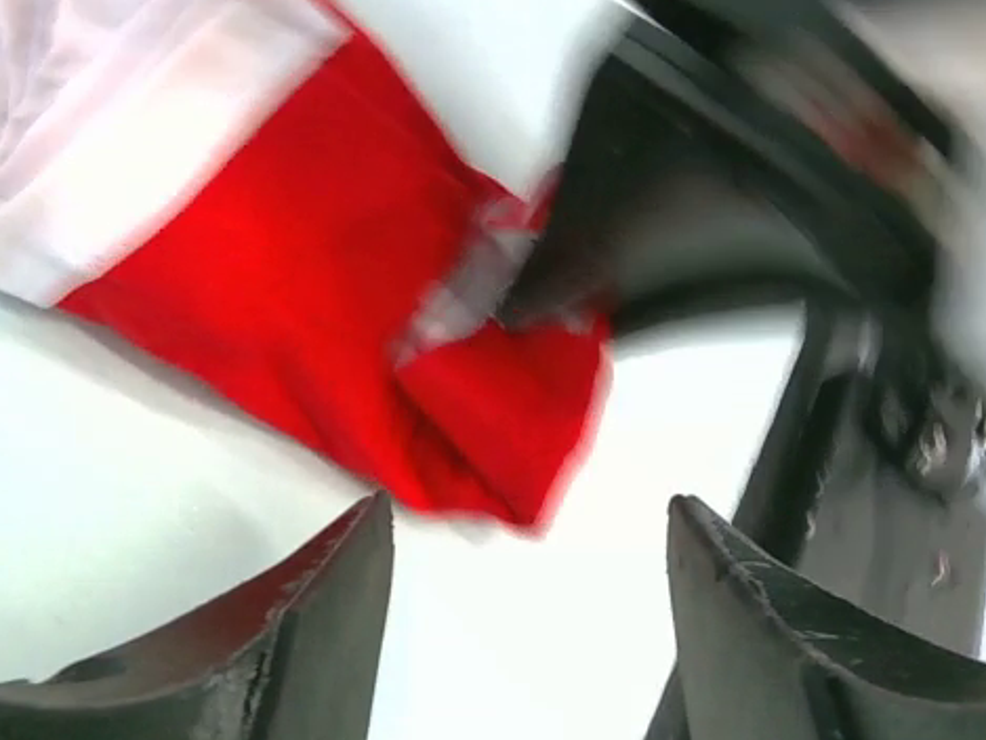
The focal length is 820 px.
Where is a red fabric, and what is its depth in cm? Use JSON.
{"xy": [280, 289], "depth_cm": 18.0}
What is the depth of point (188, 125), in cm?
17.1
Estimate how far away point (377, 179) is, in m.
0.199
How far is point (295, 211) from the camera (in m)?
0.184
